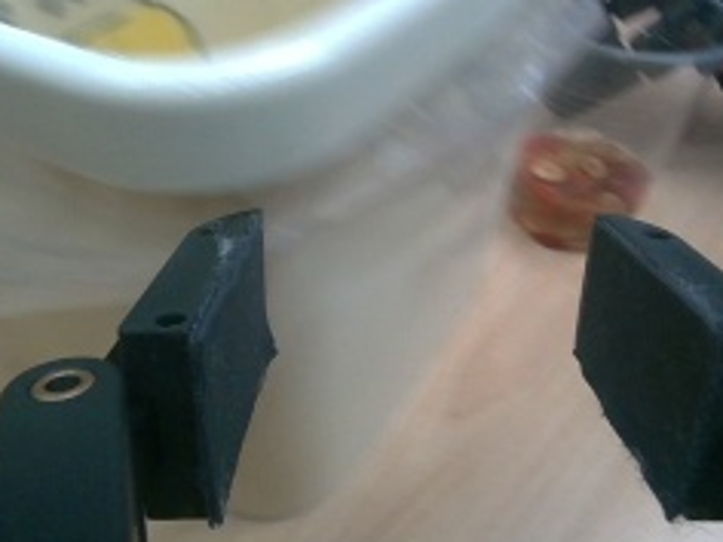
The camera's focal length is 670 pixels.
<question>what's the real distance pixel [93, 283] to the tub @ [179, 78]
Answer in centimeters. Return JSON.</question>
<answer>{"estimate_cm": 4.8}</answer>
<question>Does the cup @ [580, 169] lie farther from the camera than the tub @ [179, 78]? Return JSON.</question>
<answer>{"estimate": true}</answer>
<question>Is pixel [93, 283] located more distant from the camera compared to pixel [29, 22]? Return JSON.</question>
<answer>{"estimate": false}</answer>
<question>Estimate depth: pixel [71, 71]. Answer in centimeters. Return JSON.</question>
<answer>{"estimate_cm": 8.9}</answer>
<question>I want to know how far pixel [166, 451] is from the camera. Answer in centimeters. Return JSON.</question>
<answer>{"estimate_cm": 7.6}</answer>
